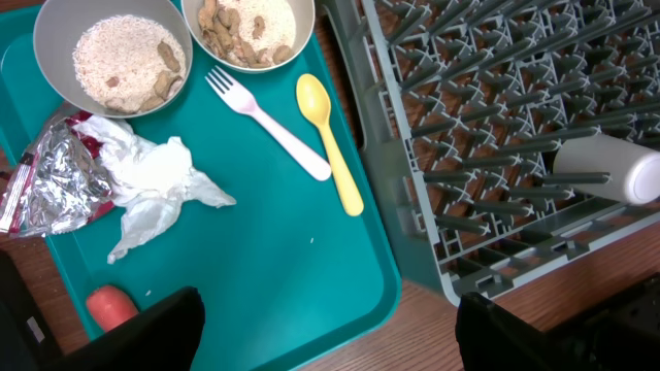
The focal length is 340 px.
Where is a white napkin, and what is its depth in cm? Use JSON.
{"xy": [159, 181], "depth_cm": 30.5}
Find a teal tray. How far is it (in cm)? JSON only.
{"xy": [299, 292], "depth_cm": 36.3}
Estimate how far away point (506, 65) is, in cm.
40.7
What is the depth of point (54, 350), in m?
0.30
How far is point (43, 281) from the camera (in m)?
0.31
